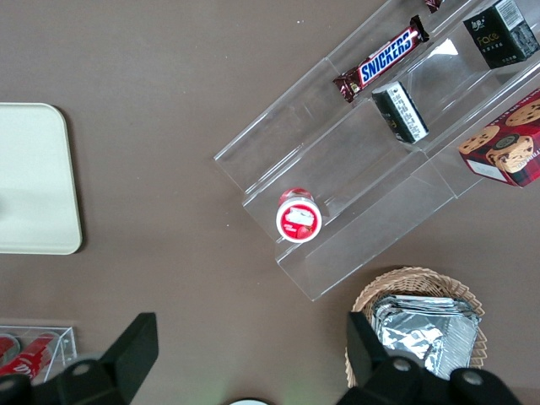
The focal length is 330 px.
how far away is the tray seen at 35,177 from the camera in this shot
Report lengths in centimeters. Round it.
57 cm
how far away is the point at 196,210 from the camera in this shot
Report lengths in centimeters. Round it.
58 cm
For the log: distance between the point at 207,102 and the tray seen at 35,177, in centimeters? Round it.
34 cm
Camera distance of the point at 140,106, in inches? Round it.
21 in
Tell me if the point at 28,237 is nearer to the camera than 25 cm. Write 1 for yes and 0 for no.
0
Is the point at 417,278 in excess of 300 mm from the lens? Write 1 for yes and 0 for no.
1
